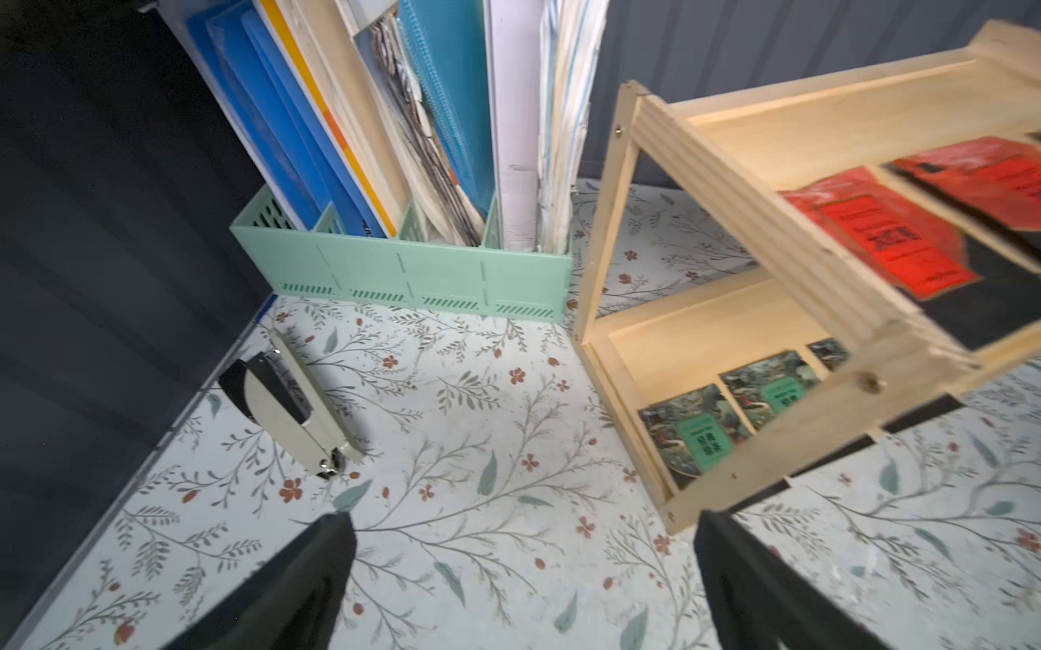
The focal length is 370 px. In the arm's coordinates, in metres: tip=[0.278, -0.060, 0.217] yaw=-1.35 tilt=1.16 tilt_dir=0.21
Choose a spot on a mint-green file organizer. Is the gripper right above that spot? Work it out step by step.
Mint-green file organizer: at (403, 272)
Spot straight below the gripper: (511, 601)
Offset right in the picture ≈ -0.111 m
Offset up in the picture ≈ 0.246 m
Picture right, in the arm's axes = (cos(yaw), sin(yaw)) = (cos(-1.35), sin(-1.35)) = (0.219, -0.976)
Picture up, in the arm's axes = (-sin(yaw), cos(yaw)) = (0.976, 0.219)
Move = offset right × picture right + offset up × picture up = -0.111 × (0.219, -0.976) + 0.246 × (0.976, 0.219) = (0.216, 0.162) m
New position = tip + move = (0.278, -0.060) + (0.216, 0.162) = (0.494, 0.102) m
Distance to move = √(0.216² + 0.162²) = 0.270 m
Lined up (within 0.02 m)? 0.270 ≥ 0.02, so no
